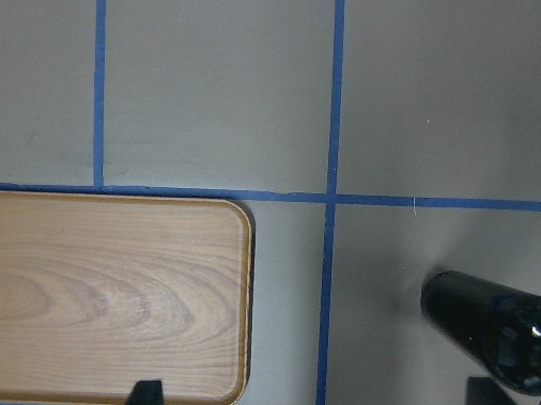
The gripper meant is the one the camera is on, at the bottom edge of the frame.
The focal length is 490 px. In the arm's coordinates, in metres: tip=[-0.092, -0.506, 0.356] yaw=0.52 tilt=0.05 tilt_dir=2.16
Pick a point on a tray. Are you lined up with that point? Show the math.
Tray: at (88, 295)
Where the gripper would land: (285, 245)
Error right in the picture: about -0.209 m
Error up in the picture: about -0.051 m
Picture right, in the arm's axes = (cos(yaw), sin(yaw)) = (cos(0.52), sin(0.52)) = (0.868, 0.497)
Picture up, in the arm's axes = (-sin(yaw), cos(yaw)) = (-0.497, 0.868)
Move = error right * picture right + error up * picture up = -0.209 * (0.868, 0.497) + (-0.051) * (-0.497, 0.868) = (-0.156, -0.148) m
Goal = tip + move = (-0.092, -0.506) + (-0.156, -0.148) = (-0.248, -0.654) m
Length of the move = sqrt((-0.156)^2 + (-0.148)^2) = 0.215 m
Lined up (within 0.02 m)? 0.215 >= 0.02, so no
